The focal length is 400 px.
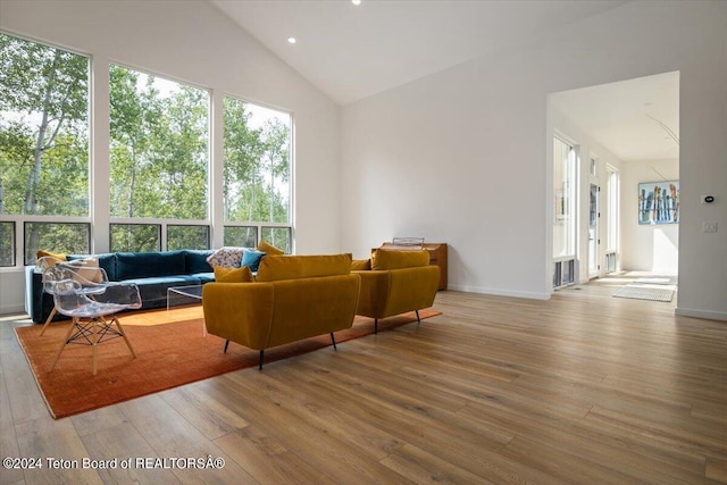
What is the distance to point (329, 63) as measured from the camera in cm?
768

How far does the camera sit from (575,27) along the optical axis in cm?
570

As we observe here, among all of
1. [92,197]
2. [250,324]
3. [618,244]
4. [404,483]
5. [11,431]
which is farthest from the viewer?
[618,244]

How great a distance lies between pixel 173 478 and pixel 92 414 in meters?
0.92

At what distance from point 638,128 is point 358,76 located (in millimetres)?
5583

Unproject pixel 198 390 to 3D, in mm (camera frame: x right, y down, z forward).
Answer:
(-1057, 945, 2564)

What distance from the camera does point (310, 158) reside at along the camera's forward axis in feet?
28.3

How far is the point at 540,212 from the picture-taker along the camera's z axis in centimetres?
604

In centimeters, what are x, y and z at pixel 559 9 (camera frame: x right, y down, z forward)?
(264, -314, 541)

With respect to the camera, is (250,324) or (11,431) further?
(250,324)

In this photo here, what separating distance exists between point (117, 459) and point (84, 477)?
0.15 metres

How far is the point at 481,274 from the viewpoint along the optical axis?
675 cm

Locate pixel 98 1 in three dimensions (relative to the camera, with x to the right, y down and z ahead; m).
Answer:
(-3.66, -3.33, 5.54)

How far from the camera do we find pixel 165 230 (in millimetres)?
6344

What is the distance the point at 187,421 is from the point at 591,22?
6671mm

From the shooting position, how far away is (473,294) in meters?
6.58

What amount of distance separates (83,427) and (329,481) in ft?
4.52

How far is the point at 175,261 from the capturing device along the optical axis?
19.5 ft

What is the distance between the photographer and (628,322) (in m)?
4.55

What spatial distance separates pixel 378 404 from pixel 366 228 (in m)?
6.48

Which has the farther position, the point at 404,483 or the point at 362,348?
the point at 362,348

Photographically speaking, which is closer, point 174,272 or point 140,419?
point 140,419

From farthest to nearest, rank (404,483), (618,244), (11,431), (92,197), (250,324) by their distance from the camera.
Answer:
(618,244)
(92,197)
(250,324)
(11,431)
(404,483)
